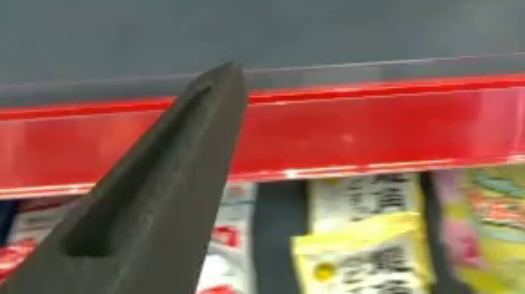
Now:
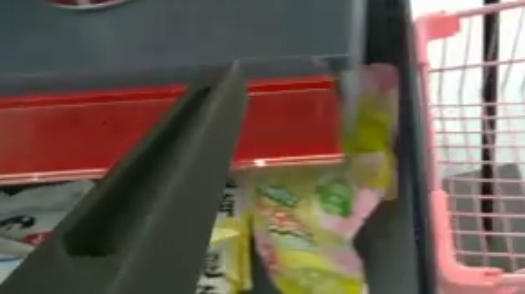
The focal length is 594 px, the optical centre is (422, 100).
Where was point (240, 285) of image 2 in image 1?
[427, 279]
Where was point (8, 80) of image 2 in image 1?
[468, 62]
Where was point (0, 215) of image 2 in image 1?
hidden
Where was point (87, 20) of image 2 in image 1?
[502, 3]
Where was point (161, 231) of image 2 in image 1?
on the gripper
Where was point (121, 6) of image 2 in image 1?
out of view
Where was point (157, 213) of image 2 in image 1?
on the gripper
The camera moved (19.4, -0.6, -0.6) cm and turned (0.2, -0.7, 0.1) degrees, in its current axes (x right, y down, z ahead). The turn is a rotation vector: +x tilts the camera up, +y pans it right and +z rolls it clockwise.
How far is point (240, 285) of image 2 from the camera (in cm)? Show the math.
Same point in image 1: (427, 279)
Lens distortion: small
Corrected for the turn = (427, 279) rotated by (-0.2, 0.7, -0.1) degrees = (435, 281)
Disparity in x = 435 − 240 = 195 px
Pixels from centre = 435 − 422 = 13 px
Depth = (focal length × move right − pixels from centre × move ahead) / disparity = (594 × 19.4 − 13 × (-0.6)) / 195 = (11523.6 − (-7.8)) / 195 = 11531.4 / 195 = 59.1 cm
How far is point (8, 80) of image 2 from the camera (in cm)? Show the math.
Same point in image 1: (468, 62)
Lens distortion: small
Corrected for the turn = (468, 62) rotated by (-0.2, 0.7, -0.1) degrees = (475, 64)
Disparity in x = 475 − 8 = 467 px
Pixels from centre = 475 − 422 = 53 px
Depth = (focal length × move right − pixels from centre × move ahead) / disparity = (594 × 19.4 − 53 × (-0.6)) / 467 = (11523.6 − (-31.8)) / 467 = 11555.4 / 467 = 24.7 cm
